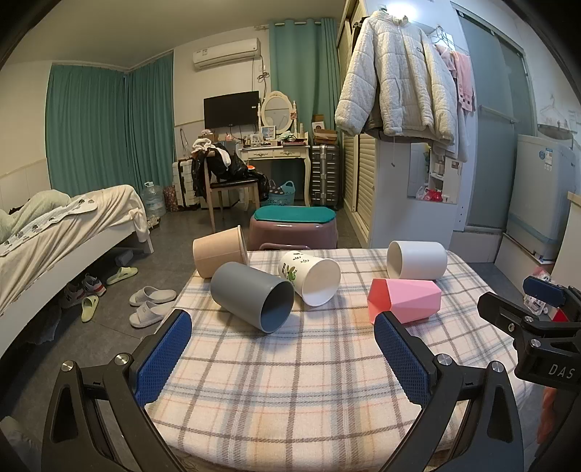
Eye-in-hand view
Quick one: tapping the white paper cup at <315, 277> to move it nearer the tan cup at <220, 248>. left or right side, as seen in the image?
right
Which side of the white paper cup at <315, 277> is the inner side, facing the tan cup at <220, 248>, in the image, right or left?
left
